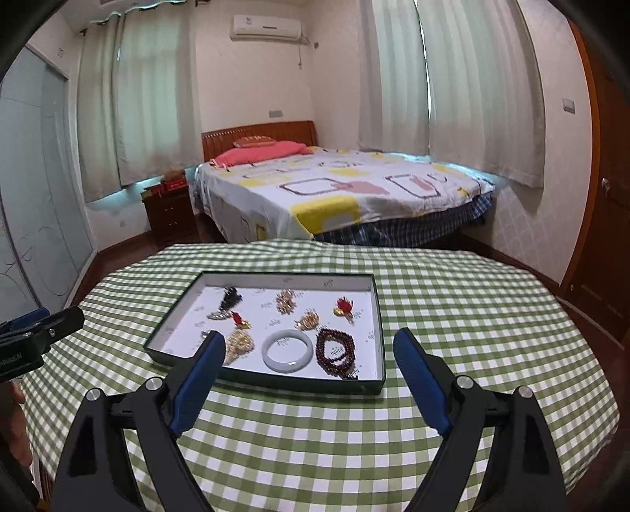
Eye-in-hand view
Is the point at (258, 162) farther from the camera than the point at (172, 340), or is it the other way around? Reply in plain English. Seen from the camera, of the point at (258, 162) and the point at (172, 340) the further one is the point at (258, 162).
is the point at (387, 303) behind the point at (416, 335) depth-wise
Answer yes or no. Yes
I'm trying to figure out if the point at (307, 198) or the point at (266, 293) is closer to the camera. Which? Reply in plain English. Between the point at (307, 198) and the point at (266, 293), the one more in the foreground is the point at (266, 293).
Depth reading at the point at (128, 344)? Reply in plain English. The point at (128, 344) sits 325 millimeters from the camera.
